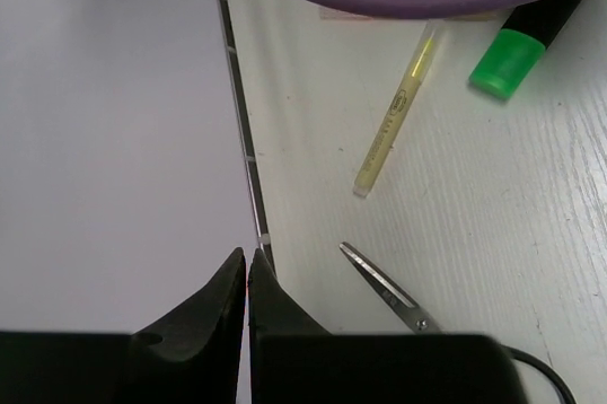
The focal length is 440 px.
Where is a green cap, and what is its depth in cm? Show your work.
Location: (512, 54)
Edge pixels: (488, 51), (525, 76)
Size in the image = √((525 − 488)² + (76 − 51)²) = 45 px
Actual size ≈ 2.5 cm
Distance = focal length × actual size / size in the image = 440 × 2.5 / 45 = 24.4 cm
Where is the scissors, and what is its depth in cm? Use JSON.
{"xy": [403, 305], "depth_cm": 27.4}
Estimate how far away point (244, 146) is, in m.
0.347
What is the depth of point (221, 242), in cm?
34.9
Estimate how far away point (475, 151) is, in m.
0.264
